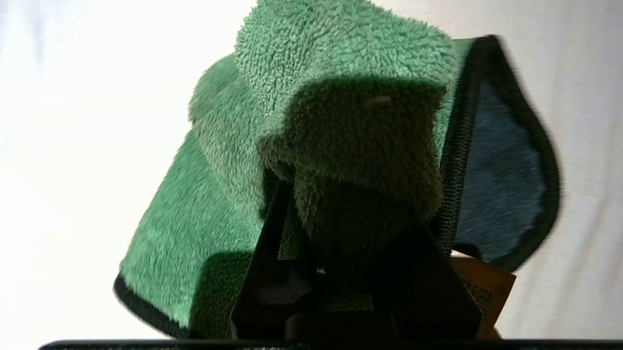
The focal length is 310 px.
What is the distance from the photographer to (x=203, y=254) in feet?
0.430

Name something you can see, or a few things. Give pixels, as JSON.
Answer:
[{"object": "cloth", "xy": [350, 146]}]

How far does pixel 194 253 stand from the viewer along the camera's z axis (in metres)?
0.131
